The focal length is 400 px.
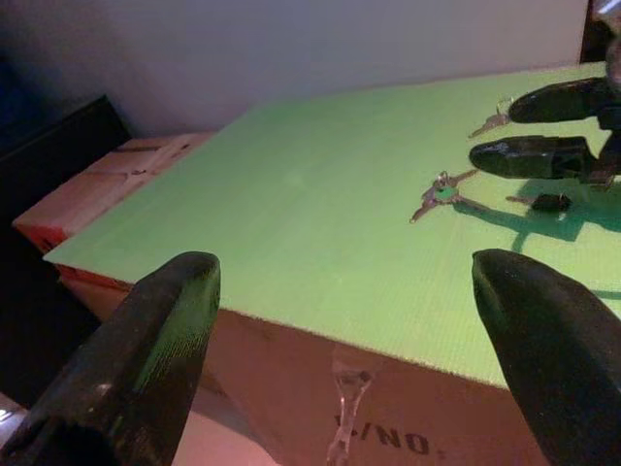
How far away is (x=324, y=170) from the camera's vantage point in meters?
0.432

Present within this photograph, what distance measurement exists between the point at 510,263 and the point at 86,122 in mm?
950

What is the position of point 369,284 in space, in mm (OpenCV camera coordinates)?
(38, 36, 276)

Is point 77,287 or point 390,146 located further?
point 77,287

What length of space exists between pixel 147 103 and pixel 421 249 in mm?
765

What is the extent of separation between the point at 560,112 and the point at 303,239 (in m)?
0.207

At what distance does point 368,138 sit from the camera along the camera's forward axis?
0.470 meters

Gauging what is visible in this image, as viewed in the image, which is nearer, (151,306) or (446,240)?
(151,306)

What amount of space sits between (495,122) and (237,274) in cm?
30.9

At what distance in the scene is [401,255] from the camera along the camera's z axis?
0.954 ft

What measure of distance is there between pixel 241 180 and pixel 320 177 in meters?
0.106

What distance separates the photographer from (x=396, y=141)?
1.452 ft

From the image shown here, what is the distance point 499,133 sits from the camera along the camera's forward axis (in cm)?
39.7

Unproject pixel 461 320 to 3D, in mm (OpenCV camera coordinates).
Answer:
(87, 52, 233)

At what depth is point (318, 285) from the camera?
0.288 m

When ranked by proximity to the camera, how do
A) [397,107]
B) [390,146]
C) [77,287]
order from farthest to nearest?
[77,287] > [397,107] > [390,146]

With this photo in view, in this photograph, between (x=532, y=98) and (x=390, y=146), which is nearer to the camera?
(x=532, y=98)

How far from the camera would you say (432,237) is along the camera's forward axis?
29.7 centimetres

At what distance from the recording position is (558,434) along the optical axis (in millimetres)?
67

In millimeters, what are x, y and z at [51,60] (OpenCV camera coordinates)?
(-593, -390, 875)

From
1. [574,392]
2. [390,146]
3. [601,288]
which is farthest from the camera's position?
[390,146]

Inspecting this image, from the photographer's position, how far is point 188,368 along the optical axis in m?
0.078

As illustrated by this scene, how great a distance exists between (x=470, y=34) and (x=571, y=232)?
363mm
